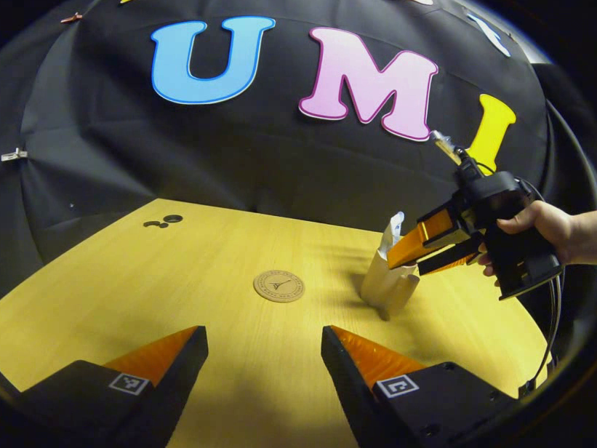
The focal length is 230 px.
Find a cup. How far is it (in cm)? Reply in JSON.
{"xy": [385, 288], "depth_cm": 32.6}
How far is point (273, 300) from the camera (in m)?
0.352
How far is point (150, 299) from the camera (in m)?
0.304
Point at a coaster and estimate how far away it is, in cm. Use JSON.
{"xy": [278, 286], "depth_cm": 38.9}
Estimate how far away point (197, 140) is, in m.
0.545
